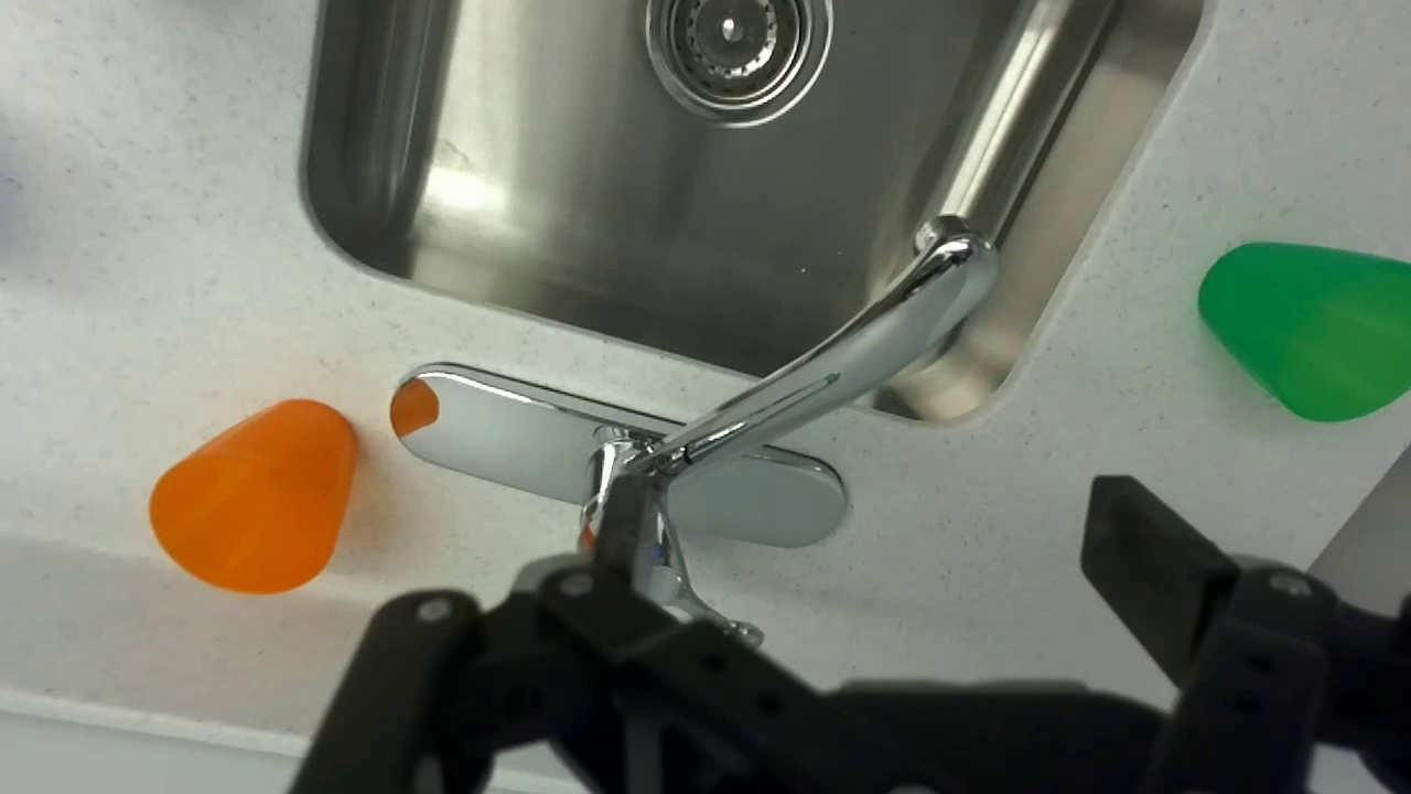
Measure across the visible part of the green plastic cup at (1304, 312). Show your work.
Actual span ≈ 8.2 cm
Edges: (1304, 245), (1304, 418)
Span in the image = 418 - 245 = 173 px
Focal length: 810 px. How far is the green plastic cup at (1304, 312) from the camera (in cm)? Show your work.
Depth = focal length · actual span / span in the image = 810 · 8.2 / 173 = 38.4 cm
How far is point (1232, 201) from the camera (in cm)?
41.3
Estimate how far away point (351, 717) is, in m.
0.09
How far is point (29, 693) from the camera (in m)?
0.38
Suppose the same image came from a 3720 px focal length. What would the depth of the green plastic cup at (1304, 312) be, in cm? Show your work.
Depth = focal length · actual span / span in the image = 3720 · 8.2 / 173 = 176.3 cm
